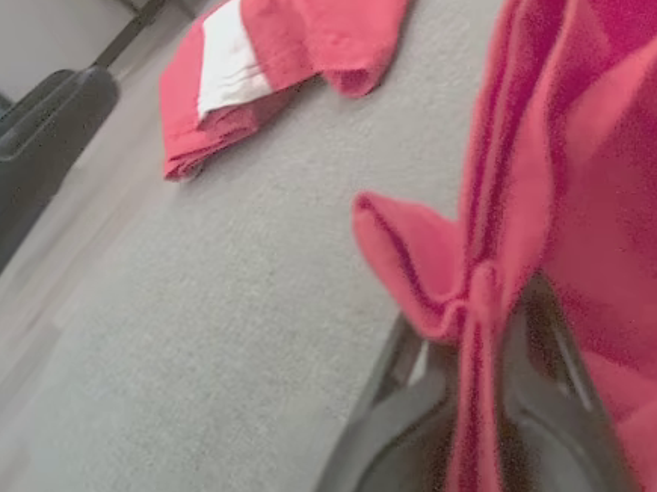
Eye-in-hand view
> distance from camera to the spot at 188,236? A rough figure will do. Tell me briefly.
0.42 m or so.
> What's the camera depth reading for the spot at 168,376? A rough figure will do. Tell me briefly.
I'd estimate 0.36 m.
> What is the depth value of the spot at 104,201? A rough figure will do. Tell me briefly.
Depth: 1.74 m.
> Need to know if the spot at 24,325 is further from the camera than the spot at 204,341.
Yes.
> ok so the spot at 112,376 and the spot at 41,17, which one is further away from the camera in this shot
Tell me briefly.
The spot at 41,17 lies farther out.
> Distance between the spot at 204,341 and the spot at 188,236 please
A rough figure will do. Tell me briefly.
Straight line: 0.09 m.
